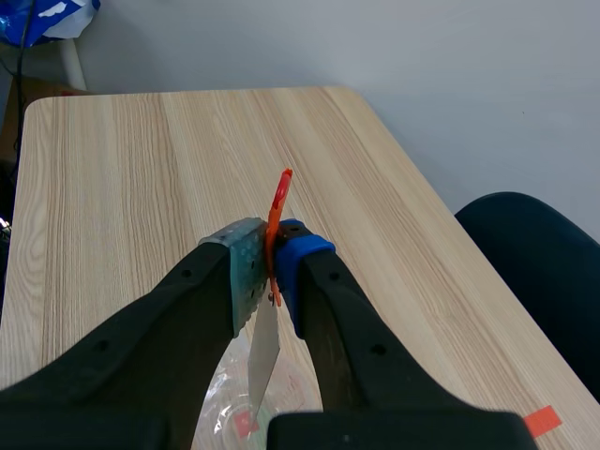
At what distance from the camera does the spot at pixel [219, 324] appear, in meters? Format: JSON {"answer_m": 0.100}
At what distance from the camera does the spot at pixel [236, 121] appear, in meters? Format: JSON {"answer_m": 0.626}
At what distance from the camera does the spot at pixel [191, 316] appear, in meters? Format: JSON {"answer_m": 0.082}
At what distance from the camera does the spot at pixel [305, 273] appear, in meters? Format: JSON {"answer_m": 0.099}
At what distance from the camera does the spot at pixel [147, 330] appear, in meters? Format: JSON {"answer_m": 0.068}
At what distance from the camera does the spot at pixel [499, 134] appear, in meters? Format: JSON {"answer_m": 0.755}
